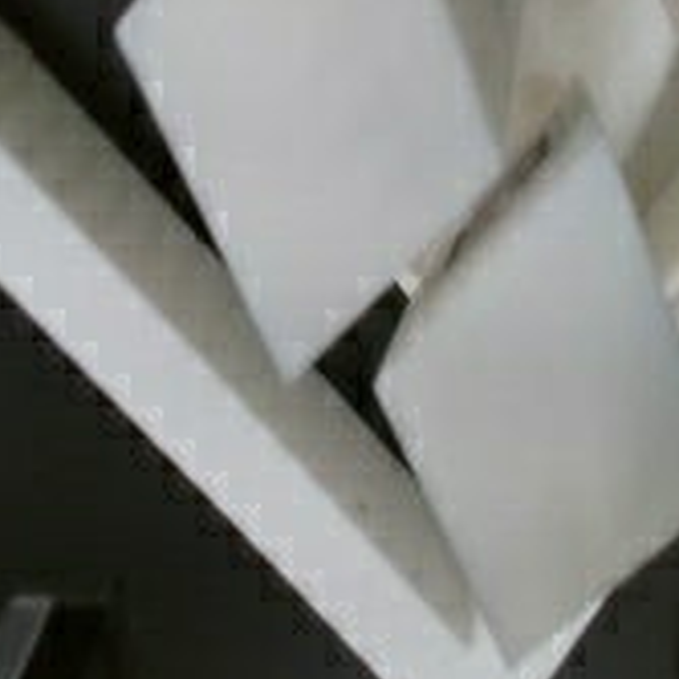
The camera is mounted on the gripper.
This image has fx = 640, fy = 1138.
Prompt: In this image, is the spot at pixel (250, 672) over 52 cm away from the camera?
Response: no

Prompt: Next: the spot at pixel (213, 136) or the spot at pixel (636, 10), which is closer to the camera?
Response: the spot at pixel (213, 136)

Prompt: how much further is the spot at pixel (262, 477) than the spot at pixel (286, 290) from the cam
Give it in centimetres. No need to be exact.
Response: 9 cm

